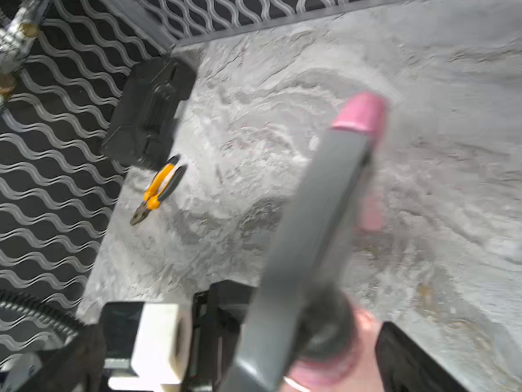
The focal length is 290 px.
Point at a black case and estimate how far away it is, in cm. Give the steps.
Pixel: (138, 141)
Edge pixels: (128, 165), (173, 58)
Size in pixels = sqrt((173 - 128)^2 + (165 - 58)^2) = 116 px
Actual size: about 23.7 cm
Distance from the camera = focal length * actual size / size in pixels = 290 * 23.7 / 116 = 59.2 cm
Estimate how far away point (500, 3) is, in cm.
35.7
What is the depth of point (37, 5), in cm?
51.8
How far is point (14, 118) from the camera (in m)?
0.59
